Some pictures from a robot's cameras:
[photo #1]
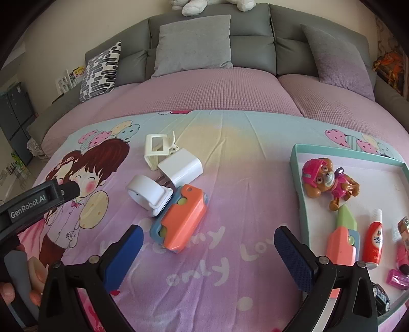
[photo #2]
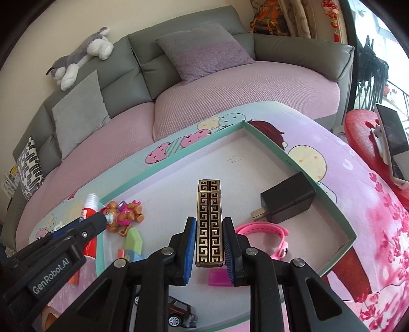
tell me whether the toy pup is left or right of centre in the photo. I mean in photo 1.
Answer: right
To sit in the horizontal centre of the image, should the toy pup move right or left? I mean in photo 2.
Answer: right
